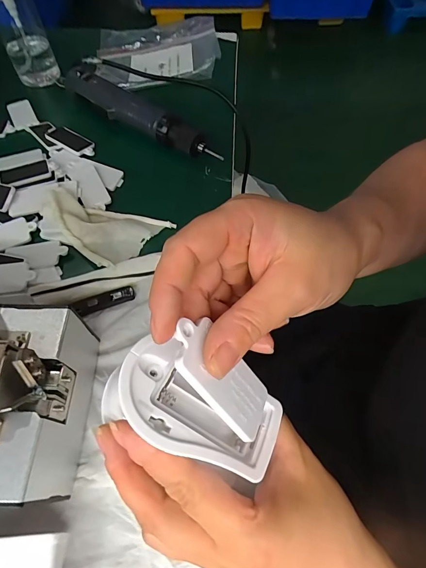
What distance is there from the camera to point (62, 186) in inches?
15.23

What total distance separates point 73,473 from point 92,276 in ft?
0.575

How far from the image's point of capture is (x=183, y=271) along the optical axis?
0.506ft

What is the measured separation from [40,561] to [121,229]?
0.917 feet

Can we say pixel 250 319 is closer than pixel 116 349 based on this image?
Yes

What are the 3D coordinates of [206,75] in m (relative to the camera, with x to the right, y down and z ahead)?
(-0.010, -0.316, 0.508)

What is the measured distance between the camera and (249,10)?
6.205 feet

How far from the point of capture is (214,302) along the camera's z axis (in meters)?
0.187

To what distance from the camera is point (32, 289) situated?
33.7 centimetres

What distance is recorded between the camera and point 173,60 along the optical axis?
0.519 meters

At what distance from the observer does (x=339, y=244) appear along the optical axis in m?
0.174

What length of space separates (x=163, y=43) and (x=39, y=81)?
206mm

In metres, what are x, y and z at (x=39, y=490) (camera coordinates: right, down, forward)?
(-0.129, 0.153, 0.248)

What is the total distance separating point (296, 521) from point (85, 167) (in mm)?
414

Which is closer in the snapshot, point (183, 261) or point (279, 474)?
point (183, 261)

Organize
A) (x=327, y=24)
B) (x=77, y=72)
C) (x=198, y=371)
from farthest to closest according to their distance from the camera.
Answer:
1. (x=327, y=24)
2. (x=77, y=72)
3. (x=198, y=371)

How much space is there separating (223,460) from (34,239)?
12.84 inches

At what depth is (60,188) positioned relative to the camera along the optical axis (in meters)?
0.381

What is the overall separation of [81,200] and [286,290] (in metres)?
0.318

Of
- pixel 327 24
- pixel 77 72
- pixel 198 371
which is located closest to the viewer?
pixel 198 371

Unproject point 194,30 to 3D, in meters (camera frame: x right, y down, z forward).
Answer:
(-0.031, -0.432, 0.570)

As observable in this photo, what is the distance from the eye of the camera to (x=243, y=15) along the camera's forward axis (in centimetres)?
192.2

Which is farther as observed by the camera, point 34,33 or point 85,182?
point 34,33
